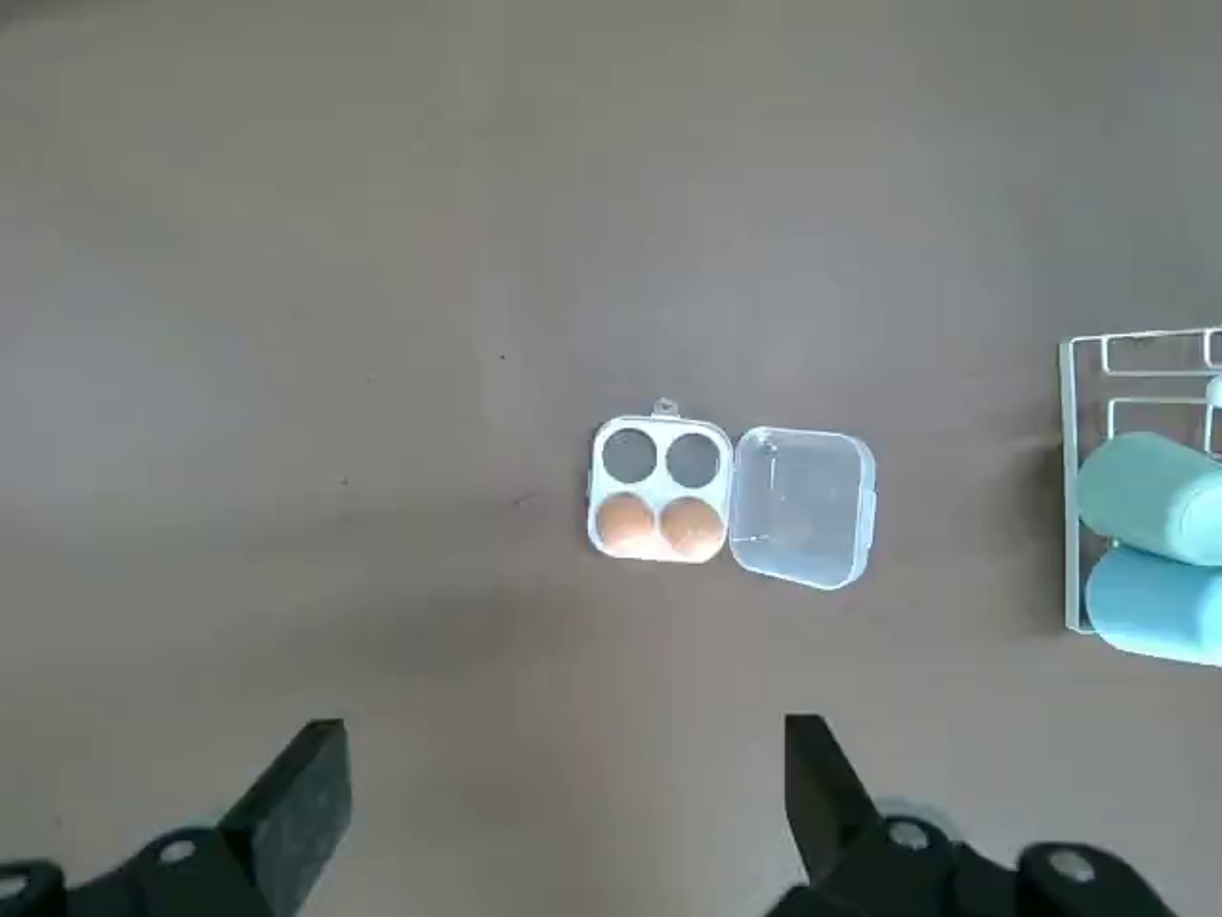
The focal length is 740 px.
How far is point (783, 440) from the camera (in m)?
0.550
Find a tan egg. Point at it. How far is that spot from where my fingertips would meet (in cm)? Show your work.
Where the fingertips would meet: at (573, 720), depth ~ 15.6 cm
Tan egg: at (694, 526), depth ~ 52.6 cm
Ahead = object depth - fingertip depth = 52.6 - 15.6 = 37.0 cm
Right of the fingertips ~ 6.6 cm
Down from the fingertips ~ -0.9 cm
Straight-line distance = sqrt(ahead**2 + right**2 + down**2) = sqrt(37.0**2 + 6.6**2 + (-0.9)**2) = 37.6 cm
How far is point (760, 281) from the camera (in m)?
0.567
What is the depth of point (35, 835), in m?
0.590
